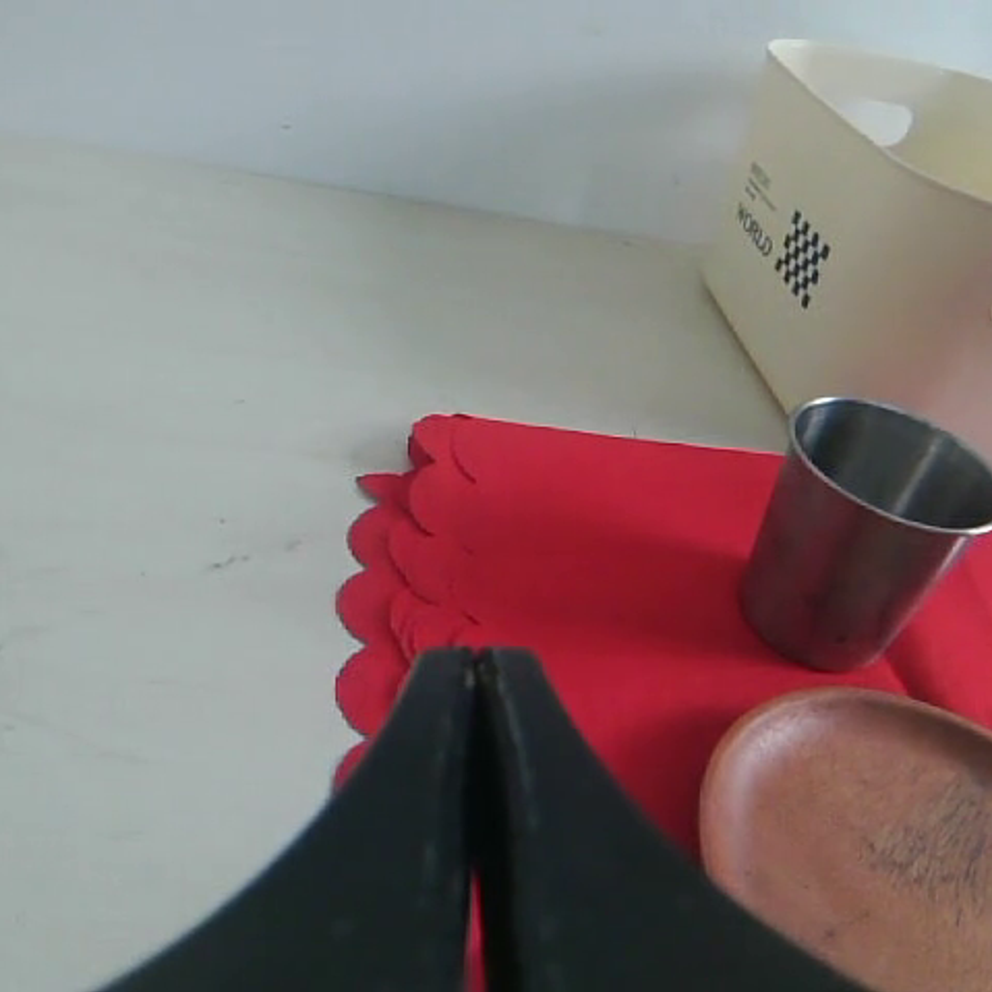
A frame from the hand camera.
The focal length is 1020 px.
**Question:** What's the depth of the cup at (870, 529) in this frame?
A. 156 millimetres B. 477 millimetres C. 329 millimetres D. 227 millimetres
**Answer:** C.

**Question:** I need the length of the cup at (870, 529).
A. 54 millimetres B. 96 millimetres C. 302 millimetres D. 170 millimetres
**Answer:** B.

